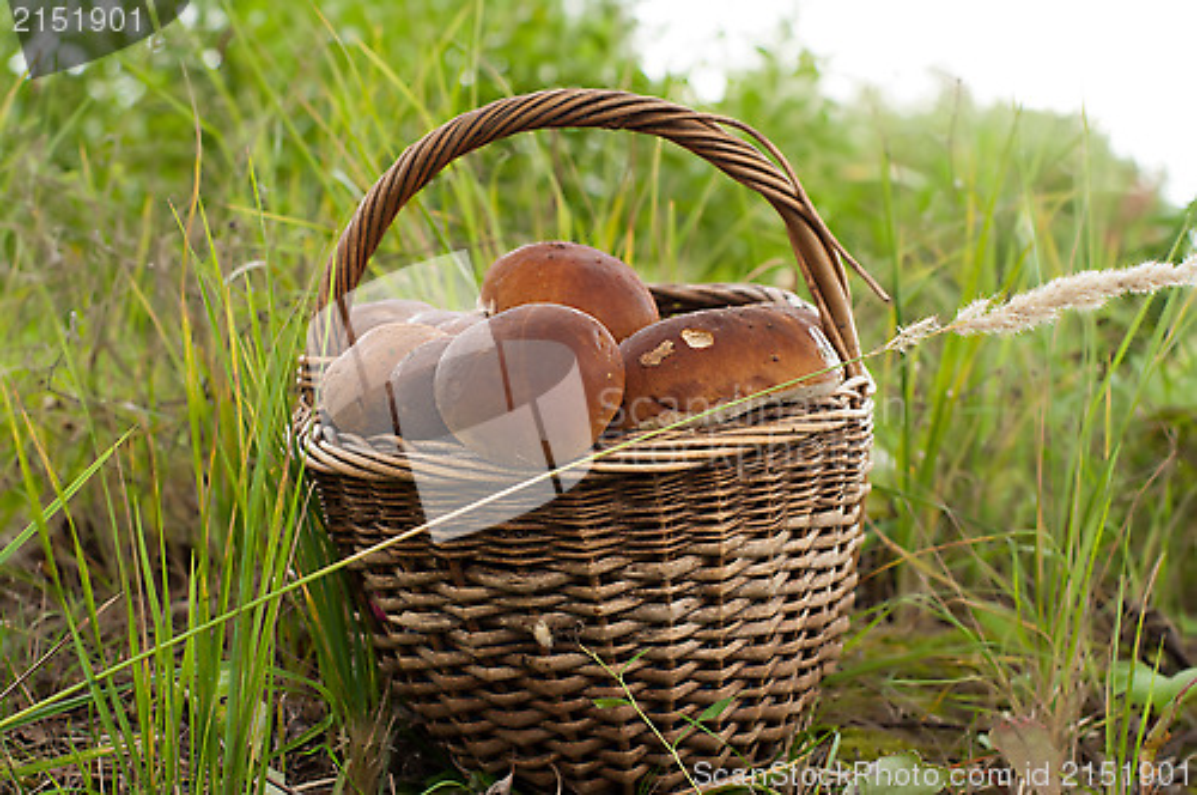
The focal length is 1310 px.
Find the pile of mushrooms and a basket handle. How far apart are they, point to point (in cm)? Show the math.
Pile of mushrooms: at (558, 362), depth ~ 62.7 cm
Basket handle: at (633, 118), depth ~ 67.9 cm
Offset in the image plane ~ 13.3 cm
Depth offset = 67.9 - 62.7 = 5.2 cm
Total distance = sqrt(offset in the image plane**2 + depth offset**2) = sqrt(13.3**2 + 5.2**2) = 14.3 cm
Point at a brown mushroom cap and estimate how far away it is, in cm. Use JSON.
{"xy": [724, 362], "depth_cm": 65.5}
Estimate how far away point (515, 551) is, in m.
0.626
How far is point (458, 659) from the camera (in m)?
0.662
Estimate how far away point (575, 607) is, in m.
0.635
